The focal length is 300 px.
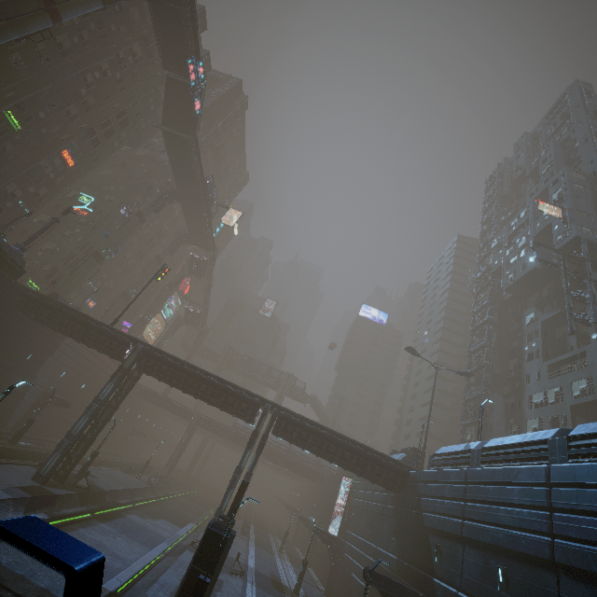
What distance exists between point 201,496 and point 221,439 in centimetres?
1215

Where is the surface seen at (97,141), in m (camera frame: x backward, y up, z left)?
(-40.59, 21.38, 27.34)

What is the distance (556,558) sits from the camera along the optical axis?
1153 cm

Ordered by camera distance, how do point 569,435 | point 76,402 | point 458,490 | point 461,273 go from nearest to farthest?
point 569,435 < point 458,490 < point 76,402 < point 461,273

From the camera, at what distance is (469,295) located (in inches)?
2943

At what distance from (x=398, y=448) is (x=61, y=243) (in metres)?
72.4

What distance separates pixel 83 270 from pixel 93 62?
25443 mm

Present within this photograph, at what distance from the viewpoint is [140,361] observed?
27375mm

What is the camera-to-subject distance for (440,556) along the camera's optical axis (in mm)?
17938

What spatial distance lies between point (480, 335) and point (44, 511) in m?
56.6

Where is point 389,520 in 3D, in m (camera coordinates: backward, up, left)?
(-25.64, -19.11, -7.81)

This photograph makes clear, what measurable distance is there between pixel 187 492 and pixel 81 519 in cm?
4416

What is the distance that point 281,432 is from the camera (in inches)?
1017

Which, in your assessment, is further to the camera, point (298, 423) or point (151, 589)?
point (298, 423)

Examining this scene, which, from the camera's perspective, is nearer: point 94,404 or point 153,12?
point 94,404

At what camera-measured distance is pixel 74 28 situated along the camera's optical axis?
32.7 meters

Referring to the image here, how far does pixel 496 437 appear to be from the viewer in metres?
36.4

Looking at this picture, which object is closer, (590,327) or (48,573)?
(48,573)

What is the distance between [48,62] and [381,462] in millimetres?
53526

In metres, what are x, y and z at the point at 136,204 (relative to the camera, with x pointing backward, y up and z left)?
(-51.38, 16.13, 27.85)

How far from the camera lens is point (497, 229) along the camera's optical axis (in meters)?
56.9

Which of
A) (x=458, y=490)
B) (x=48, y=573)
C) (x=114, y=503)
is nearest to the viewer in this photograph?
(x=48, y=573)

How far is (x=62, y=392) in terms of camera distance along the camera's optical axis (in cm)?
3916
